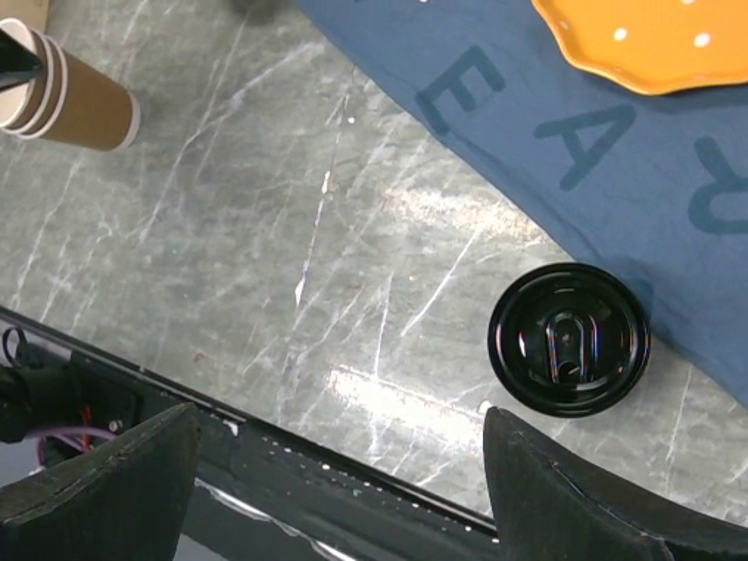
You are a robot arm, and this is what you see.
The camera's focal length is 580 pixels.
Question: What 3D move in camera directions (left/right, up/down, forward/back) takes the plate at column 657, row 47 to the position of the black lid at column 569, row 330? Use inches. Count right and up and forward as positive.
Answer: [-2.0, -6.6, +0.3]

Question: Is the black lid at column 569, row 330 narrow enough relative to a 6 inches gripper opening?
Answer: yes

